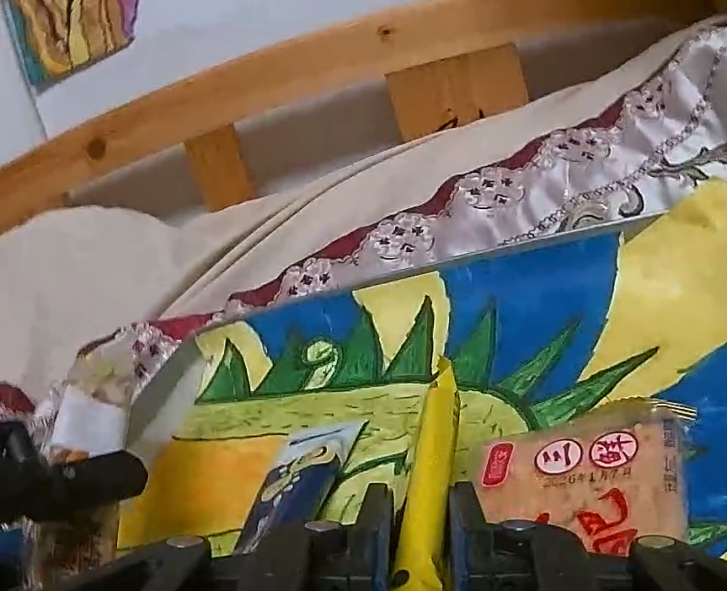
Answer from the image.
With the surface at (179, 351) set to zero depth, the surface at (92, 72) sits at 186 mm.
The segment joining the surface at (703, 327) and the surface at (179, 351) has a length of 308 mm.
Of the surface at (703, 327) and the surface at (44, 109), the more distant from the viewpoint is the surface at (44, 109).
The distance from the surface at (369, 266) to the surface at (92, 72) is 396 mm.
The surface at (134, 207) and the surface at (189, 317) differ in depth, and the closer of them is the surface at (189, 317).
